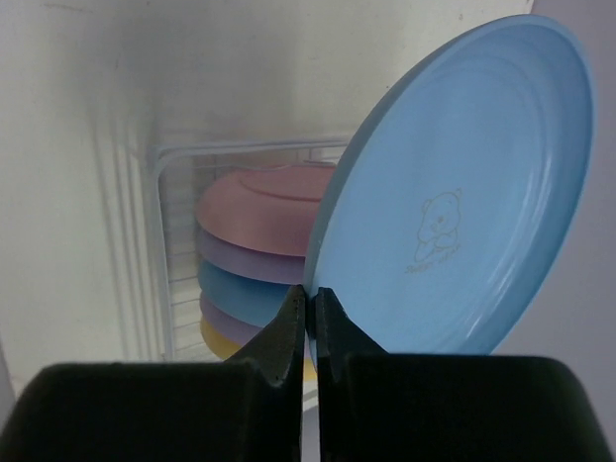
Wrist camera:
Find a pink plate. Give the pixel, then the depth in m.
(269, 207), 0.272 metres
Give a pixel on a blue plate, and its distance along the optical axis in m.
(458, 191), 0.193 metres
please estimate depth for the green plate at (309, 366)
no green plate visible
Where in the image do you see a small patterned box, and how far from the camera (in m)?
small patterned box not found
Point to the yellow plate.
(215, 340)
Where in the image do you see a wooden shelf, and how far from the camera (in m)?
no wooden shelf in view
